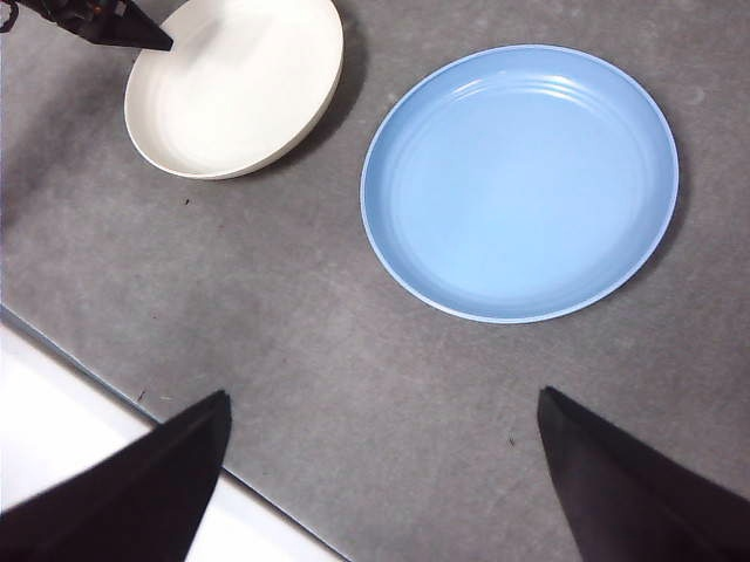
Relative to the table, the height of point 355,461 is 0 cm.
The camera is 34 cm above the table.
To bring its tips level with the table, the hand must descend 22 cm.
